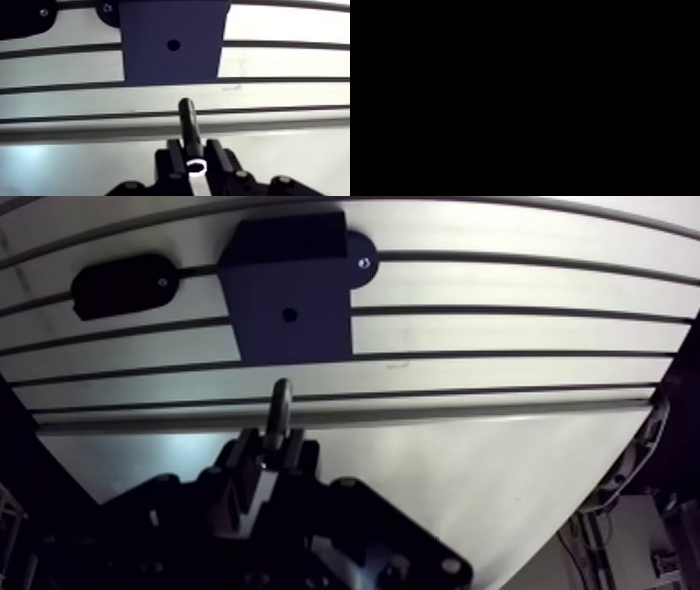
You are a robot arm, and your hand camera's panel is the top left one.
Question: Which is farther out, the spot at (199, 90) or the block at (172, 34)? Reply in plain English.
Answer: Probably the spot at (199, 90).

Question: distance camera the spot at (337, 25)
Reply in plain English.
Answer: Somewhere near 0.326 meters.

Question: Is the gap between the camera and the spot at (282, 94) smaller than 0.5 meters? Reply YES or NO.
Answer: YES

Question: What is the depth value of the bolt at (187, 122)? Reply in plain English.
Answer: Roughly 0.186 meters.

Question: The spot at (65, 78) or the spot at (348, 192), farther from camera? Reply in plain English.
Answer: The more distant is the spot at (348, 192).

Question: The spot at (325, 14) vs the spot at (193, 138), which is nearer the lens? Reply in plain English.
Answer: The spot at (193, 138) is in front.

Question: Next, the distance between the spot at (337, 25) and the bolt at (187, 122). Reply in plain English.
Answer: My estimate is 0.239 meters.

